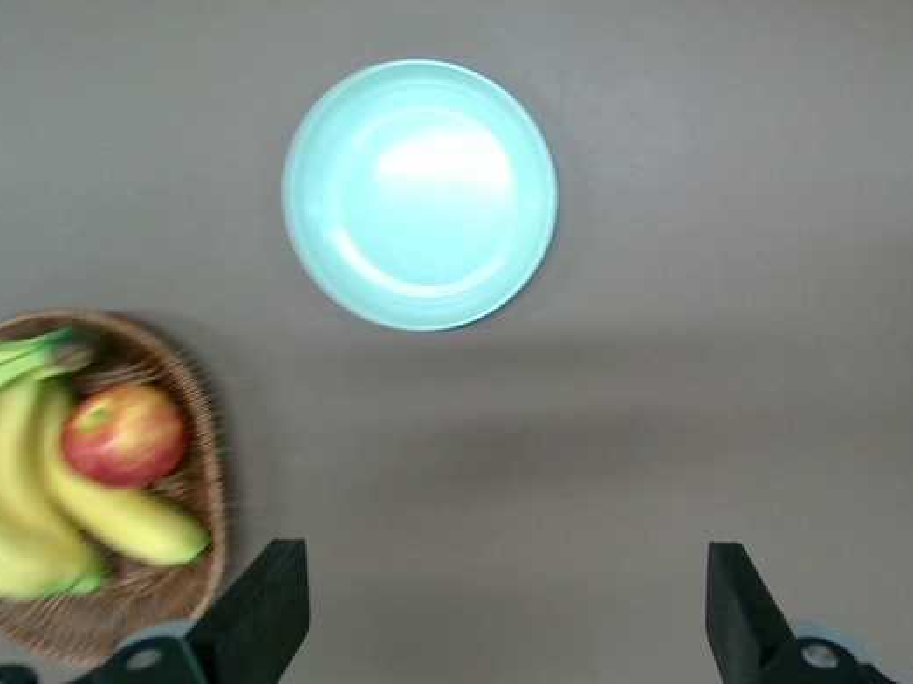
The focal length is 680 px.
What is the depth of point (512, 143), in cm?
50.8
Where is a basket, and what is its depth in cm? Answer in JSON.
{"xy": [201, 477], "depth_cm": 51.9}
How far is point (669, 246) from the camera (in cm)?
53.2
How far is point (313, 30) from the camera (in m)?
0.505
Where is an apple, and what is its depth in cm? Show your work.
Position in the image: (123, 433)
Opposite edges: (124, 384), (124, 485)
Span in pixels = 485 - 384 = 101 px
Physical span: about 7.1 cm
Depth = focal length * physical span / span in pixels = 680 * 7.1 / 101 = 47.8 cm
